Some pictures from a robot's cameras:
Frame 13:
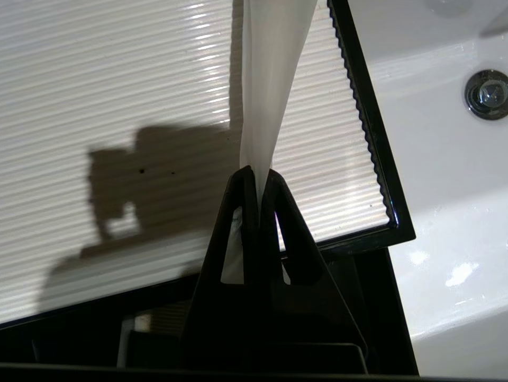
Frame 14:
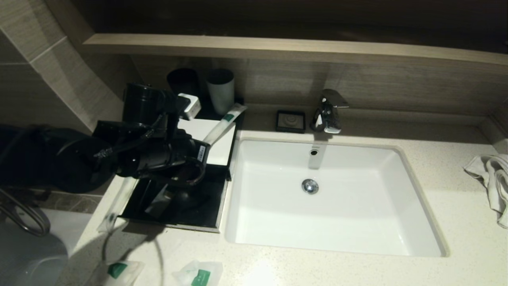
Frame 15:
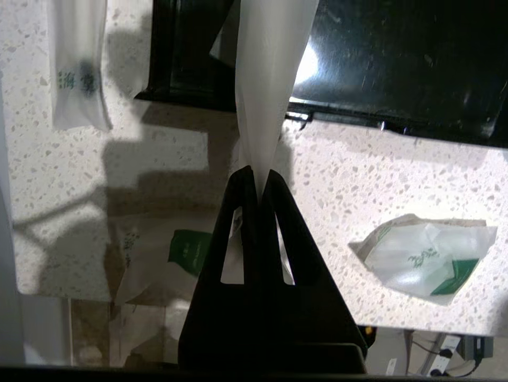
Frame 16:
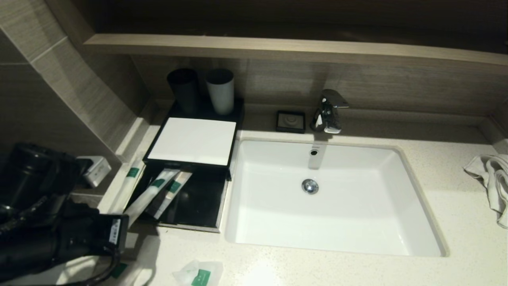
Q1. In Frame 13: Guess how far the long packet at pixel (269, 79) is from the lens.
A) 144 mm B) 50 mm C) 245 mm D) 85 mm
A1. A) 144 mm

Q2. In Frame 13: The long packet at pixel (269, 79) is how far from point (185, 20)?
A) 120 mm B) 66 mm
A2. B) 66 mm

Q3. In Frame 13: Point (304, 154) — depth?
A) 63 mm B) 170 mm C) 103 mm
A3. B) 170 mm

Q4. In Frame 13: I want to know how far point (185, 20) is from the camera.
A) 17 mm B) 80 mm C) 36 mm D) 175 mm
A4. D) 175 mm

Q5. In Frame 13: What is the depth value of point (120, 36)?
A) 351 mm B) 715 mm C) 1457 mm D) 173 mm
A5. D) 173 mm

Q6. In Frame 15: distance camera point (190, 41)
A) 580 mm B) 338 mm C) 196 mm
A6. C) 196 mm

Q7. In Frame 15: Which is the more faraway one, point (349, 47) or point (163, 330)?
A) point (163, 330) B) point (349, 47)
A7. A) point (163, 330)

